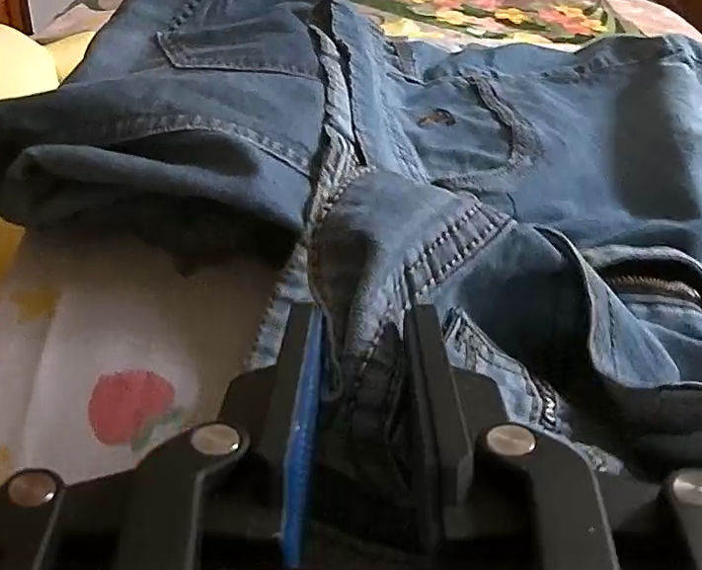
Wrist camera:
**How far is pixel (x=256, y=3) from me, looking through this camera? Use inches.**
14.1

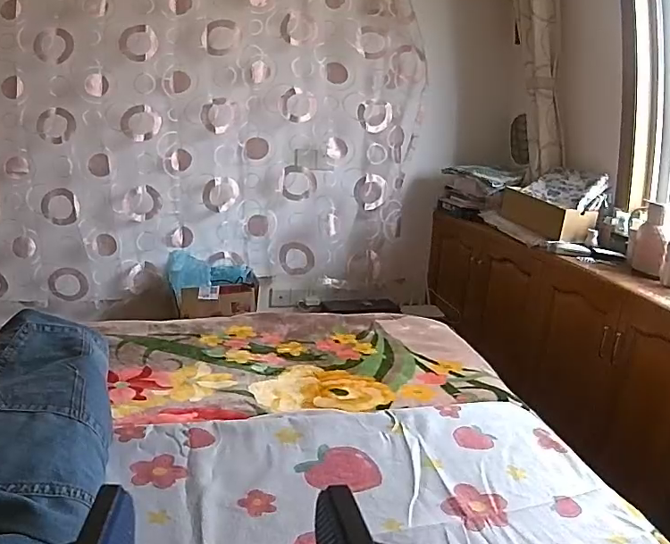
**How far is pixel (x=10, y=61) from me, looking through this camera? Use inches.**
67.3

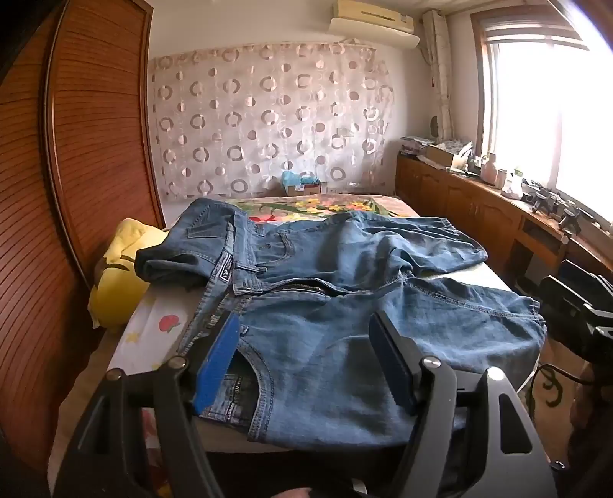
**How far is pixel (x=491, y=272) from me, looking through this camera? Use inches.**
15.0

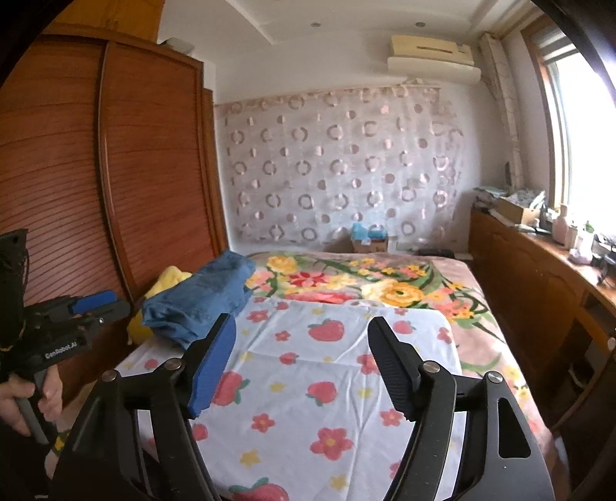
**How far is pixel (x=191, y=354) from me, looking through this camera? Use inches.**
3.4

